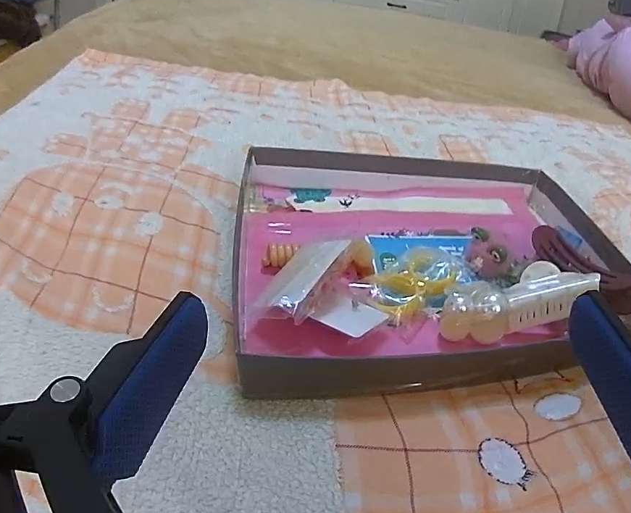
Query: Would you say the spot at <533, 97> or the spot at <62, 323> is farther from the camera?
Result: Looking at the spot at <533, 97> and the spot at <62, 323>, the one further back is the spot at <533, 97>.
Query: What's the camera's distance to the spot at <442, 51>? Roughly is fine.
Result: The range from the camera to the spot at <442, 51> is 1040 mm.
Query: What's the distance between the spot at <145, 354> and the spot at <533, 97>? Roughly is fine.
Result: The distance from the spot at <145, 354> to the spot at <533, 97> is 943 mm.
Query: Which of the spot at <535, 46> and the spot at <72, 317> is at the greater distance from the camera?
Result: Comparing how far the spot at <535, 46> and the spot at <72, 317> are from the camera, the farther is the spot at <535, 46>.
Query: Please tell me the depth of the spot at <611, 59> as seen from the camera. Roughly is fine.
Result: The camera depth at the spot at <611, 59> is 835 mm.
